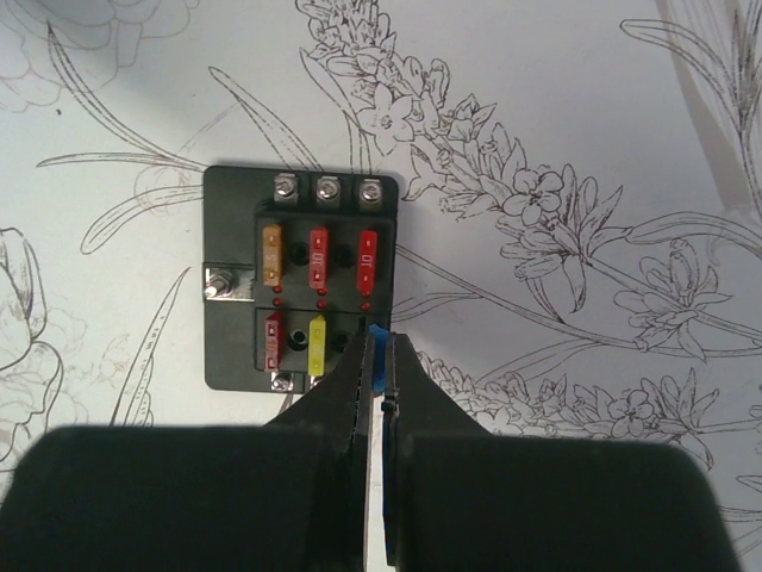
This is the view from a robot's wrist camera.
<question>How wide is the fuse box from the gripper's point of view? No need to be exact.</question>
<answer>71 mm</answer>
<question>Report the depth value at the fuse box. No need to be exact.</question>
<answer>154 mm</answer>
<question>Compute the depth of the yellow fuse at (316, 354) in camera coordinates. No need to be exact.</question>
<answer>156 mm</answer>
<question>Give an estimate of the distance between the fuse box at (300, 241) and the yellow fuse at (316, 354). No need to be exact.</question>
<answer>38 mm</answer>
